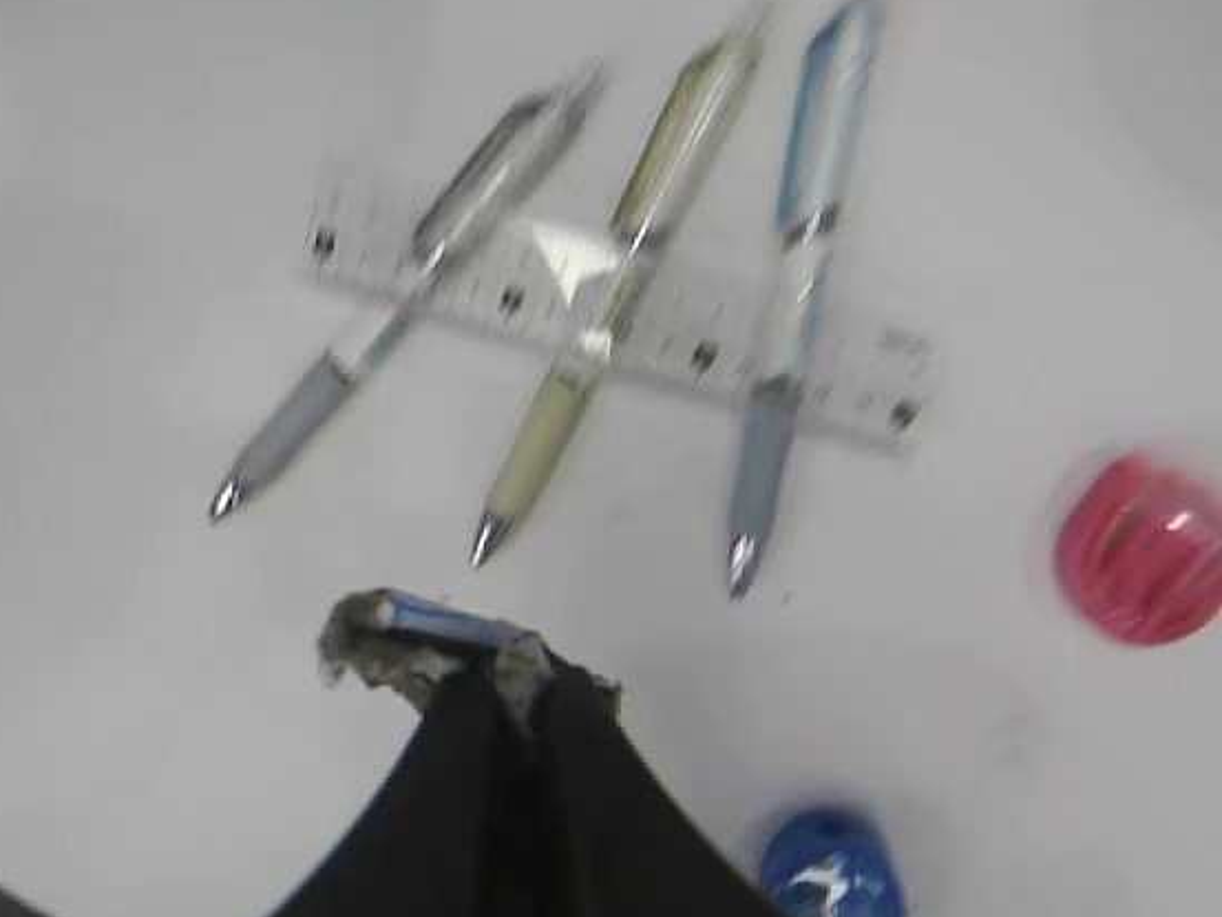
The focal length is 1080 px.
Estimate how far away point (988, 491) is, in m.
0.277
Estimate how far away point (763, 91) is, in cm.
26.6
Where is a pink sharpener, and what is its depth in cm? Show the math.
Pixel: (1141, 546)
Opposite edges: (1138, 454), (1138, 644)
Size in the image = 644 − 454 = 190 px
Actual size ≈ 4.5 cm
Depth = focal length × actual size / size in the image = 1080 × 4.5 / 190 = 25.6 cm
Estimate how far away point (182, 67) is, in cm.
28.4
